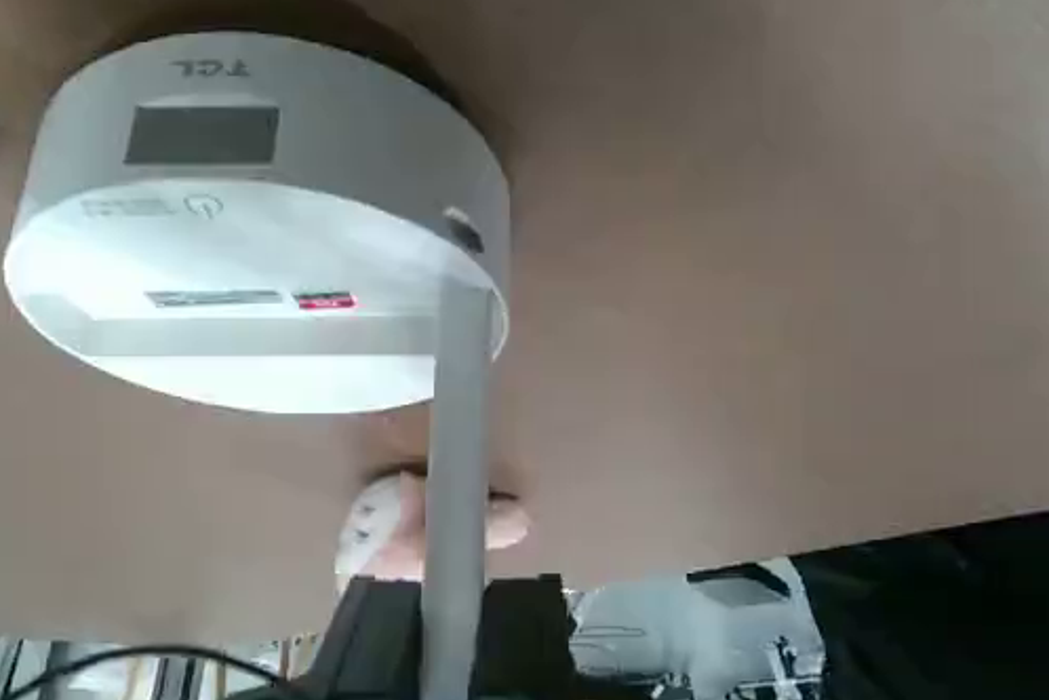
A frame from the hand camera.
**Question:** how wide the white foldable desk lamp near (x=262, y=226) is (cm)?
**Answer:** 10.5 cm

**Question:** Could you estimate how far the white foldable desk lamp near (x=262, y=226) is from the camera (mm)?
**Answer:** 168 mm

